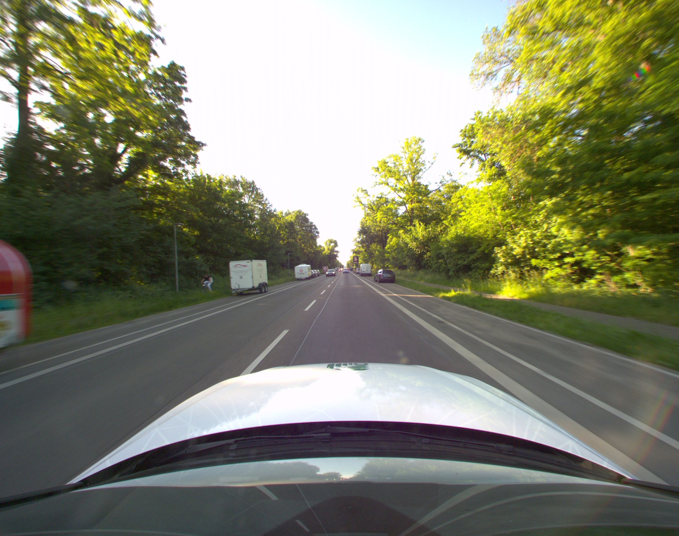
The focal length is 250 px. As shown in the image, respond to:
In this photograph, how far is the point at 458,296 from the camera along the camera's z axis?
12.9 m

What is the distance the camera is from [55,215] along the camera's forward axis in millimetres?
10675

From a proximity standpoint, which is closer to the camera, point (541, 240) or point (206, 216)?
point (541, 240)

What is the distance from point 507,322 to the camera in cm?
707

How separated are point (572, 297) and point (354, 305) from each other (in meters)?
8.74

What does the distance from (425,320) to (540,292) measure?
8534 millimetres

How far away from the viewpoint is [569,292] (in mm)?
11060

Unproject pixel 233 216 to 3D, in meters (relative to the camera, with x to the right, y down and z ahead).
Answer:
(-15.37, -6.81, 35.34)

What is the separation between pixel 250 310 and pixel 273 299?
3378 millimetres

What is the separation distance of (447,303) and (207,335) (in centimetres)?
896

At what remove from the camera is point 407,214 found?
44.9 m

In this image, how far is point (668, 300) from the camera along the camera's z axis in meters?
7.58

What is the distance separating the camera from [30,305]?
15.2ft

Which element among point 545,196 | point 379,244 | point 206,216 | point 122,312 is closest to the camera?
point 122,312

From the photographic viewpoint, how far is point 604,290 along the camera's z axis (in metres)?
10.9

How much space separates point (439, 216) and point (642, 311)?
3459 centimetres

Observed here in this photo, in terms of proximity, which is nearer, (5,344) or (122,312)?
(5,344)

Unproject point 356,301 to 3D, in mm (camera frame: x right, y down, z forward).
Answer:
(572, 1559, 11572)

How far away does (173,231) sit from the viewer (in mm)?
18885

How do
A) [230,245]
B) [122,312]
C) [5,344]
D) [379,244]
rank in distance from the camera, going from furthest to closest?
[379,244]
[230,245]
[122,312]
[5,344]

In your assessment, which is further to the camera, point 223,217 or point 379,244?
point 379,244

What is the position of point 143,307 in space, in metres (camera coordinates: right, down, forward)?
(-8.72, 1.74, 11.03)

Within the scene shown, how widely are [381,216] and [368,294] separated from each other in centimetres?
2527
